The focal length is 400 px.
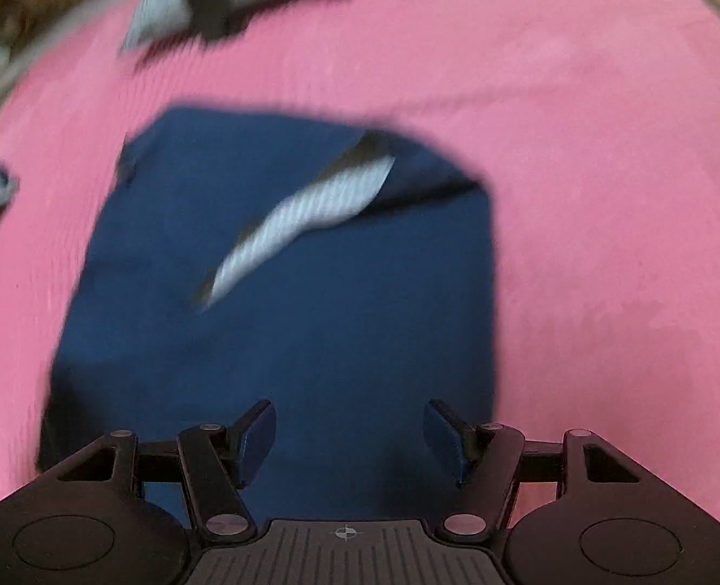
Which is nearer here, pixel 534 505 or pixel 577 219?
pixel 534 505

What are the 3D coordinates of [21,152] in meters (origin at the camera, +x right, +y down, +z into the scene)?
(-0.608, -0.269, 0.518)

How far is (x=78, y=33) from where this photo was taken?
0.71m

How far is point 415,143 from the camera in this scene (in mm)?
351

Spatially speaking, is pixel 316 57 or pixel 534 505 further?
pixel 316 57

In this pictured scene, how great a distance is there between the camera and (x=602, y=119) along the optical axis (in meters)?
0.34

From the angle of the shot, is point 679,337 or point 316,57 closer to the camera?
point 679,337

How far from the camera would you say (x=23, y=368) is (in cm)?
33.2

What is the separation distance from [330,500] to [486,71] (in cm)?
43.1

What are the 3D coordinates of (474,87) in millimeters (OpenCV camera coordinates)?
(120, -213, 373)

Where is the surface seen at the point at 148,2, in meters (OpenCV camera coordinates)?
(-0.352, -0.508, 0.498)

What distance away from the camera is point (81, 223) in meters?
0.39

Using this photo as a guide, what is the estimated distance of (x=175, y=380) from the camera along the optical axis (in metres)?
0.30

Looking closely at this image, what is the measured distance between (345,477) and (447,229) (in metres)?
0.20

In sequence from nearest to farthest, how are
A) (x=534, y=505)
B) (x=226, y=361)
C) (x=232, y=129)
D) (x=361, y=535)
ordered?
(x=361, y=535)
(x=534, y=505)
(x=226, y=361)
(x=232, y=129)

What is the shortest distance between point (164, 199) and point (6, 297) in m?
0.28

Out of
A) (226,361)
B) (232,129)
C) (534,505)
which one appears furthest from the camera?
(232,129)

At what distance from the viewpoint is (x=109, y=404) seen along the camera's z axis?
0.30m

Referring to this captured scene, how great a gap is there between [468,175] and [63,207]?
0.48 metres

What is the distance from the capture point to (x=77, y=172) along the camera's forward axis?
43.9 cm

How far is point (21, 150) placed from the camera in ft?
1.71

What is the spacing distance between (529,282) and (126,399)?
1.116ft

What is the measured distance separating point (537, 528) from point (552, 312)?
0.828 feet
